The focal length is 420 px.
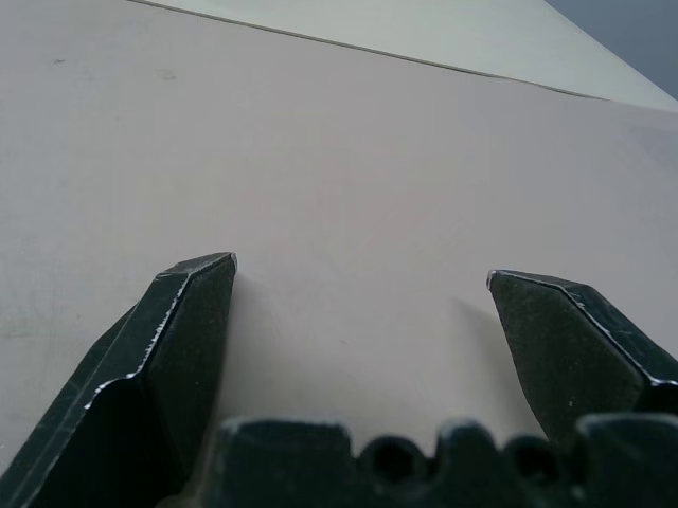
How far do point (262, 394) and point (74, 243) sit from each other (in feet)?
0.195

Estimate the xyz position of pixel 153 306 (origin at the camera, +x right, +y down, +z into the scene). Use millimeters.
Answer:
(-29, 8, 66)

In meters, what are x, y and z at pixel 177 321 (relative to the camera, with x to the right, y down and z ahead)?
(-0.024, 0.010, 0.064)

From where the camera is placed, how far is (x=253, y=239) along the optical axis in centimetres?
11.5

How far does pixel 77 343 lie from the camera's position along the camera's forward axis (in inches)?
3.40

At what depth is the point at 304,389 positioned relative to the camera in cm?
9.2

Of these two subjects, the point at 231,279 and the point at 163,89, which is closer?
the point at 231,279

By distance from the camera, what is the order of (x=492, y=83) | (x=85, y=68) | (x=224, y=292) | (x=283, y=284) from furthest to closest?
(x=492, y=83) → (x=85, y=68) → (x=283, y=284) → (x=224, y=292)

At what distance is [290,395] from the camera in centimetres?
9.0

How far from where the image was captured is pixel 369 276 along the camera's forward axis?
11.6 cm

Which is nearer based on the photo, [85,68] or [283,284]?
[283,284]

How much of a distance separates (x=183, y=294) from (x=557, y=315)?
65mm

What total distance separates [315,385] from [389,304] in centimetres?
3.1

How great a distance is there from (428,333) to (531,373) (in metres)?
0.029

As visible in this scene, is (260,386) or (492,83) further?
(492,83)

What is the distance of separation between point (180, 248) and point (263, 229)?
23 millimetres

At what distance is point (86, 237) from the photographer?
10.3cm

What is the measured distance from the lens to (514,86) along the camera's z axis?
238mm

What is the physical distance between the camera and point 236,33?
191mm

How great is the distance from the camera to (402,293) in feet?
0.376

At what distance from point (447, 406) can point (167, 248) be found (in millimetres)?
79

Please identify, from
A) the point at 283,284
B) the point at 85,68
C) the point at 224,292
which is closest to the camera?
the point at 224,292

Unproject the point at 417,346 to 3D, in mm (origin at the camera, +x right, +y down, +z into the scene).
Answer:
(21, 23, 105)
